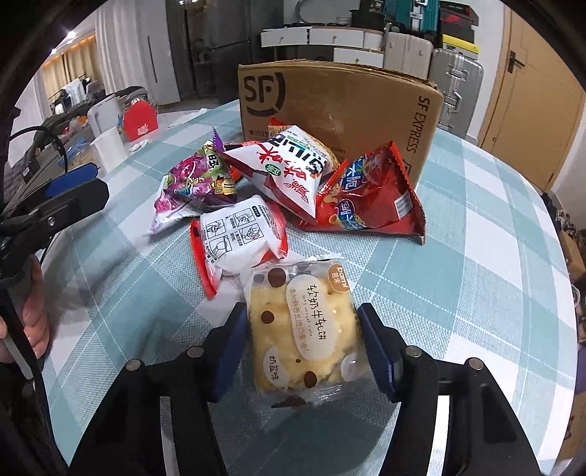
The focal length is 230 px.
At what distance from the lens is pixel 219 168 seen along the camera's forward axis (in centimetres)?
17.1

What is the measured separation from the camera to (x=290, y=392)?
0.300 ft

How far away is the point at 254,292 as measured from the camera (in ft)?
0.41

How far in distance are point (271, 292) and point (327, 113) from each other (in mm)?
177

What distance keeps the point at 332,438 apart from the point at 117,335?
0.17 meters

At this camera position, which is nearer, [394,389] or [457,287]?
[394,389]

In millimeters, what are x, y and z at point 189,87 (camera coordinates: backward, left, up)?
(-2279, 1631, 2395)

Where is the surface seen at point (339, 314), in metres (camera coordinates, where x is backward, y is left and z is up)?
(-0.111, -0.019, -0.031)

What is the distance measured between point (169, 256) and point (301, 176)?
129 millimetres

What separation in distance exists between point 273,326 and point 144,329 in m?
0.11

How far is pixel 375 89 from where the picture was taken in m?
0.15

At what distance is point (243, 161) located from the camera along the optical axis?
0.507 ft

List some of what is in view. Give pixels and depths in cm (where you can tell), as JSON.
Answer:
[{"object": "red bag", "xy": [370, 198], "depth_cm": 14.4}, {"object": "white-and-red packet", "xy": [241, 234], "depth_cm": 15.2}, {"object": "clear-wrapped yellow cake packet", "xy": [304, 337]}, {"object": "white-red chip bag", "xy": [286, 164], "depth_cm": 15.8}, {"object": "brown SF cardboard box", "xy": [340, 107], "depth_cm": 17.9}, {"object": "purple candy bag", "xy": [193, 187], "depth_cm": 16.4}]

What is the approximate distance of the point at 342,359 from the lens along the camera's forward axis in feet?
0.32

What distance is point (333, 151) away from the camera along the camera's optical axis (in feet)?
0.72

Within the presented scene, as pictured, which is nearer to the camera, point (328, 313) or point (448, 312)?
point (328, 313)

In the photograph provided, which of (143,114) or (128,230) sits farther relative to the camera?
(143,114)

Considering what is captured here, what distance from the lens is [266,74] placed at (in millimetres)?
181
